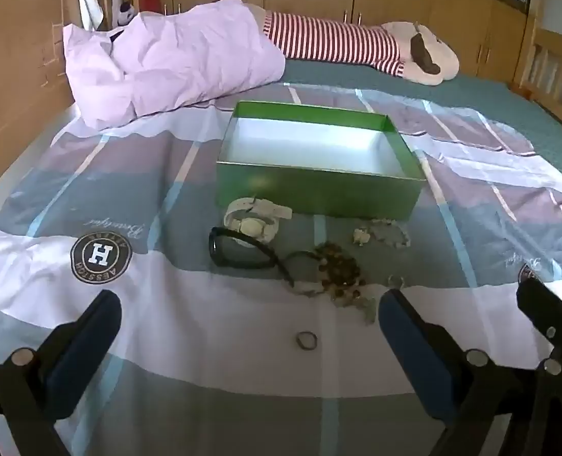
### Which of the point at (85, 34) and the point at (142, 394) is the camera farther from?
the point at (85, 34)

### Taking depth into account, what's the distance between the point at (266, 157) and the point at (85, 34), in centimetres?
around 51.7 centimeters

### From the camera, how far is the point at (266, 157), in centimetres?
around 50.8 centimeters

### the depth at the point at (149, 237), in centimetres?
around 34.4 centimeters

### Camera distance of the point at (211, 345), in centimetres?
around 27.6 centimeters

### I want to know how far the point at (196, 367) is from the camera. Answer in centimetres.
around 25.8 centimeters

